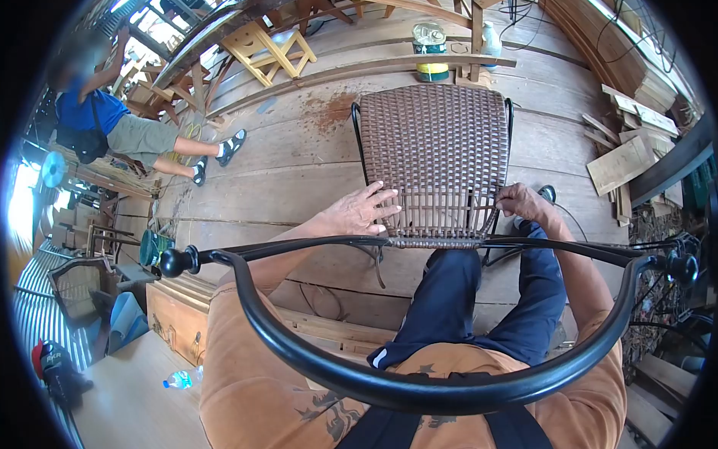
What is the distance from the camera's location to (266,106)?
136.5cm

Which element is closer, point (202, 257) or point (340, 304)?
point (202, 257)

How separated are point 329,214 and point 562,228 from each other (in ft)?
1.446

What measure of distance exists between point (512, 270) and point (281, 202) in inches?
43.94

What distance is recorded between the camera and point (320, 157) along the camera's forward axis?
1138 millimetres

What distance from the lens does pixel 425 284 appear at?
1.596 ft

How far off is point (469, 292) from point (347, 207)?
1.033 feet

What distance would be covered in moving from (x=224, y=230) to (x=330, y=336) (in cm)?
95.4

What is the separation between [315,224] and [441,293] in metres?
0.280

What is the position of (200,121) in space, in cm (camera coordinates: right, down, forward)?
(-151.1, -99.3, 169.6)

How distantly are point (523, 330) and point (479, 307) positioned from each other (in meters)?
0.406

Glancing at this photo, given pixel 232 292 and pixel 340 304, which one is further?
pixel 340 304

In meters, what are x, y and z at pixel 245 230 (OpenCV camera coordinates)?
(-0.637, 0.027, 1.203)

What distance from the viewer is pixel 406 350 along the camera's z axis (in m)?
0.431

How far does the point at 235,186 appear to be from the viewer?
1294 millimetres

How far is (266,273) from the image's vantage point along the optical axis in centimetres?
32.3

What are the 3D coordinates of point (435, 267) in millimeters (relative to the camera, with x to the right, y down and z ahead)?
(162, 91, 471)

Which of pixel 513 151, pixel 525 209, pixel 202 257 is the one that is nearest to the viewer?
pixel 202 257

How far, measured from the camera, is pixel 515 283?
77.6 cm

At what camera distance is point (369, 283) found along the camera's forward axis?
93.7 cm

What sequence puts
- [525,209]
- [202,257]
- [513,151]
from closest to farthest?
[202,257]
[525,209]
[513,151]

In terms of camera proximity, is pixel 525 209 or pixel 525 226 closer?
pixel 525 209

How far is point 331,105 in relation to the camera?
46.42 inches
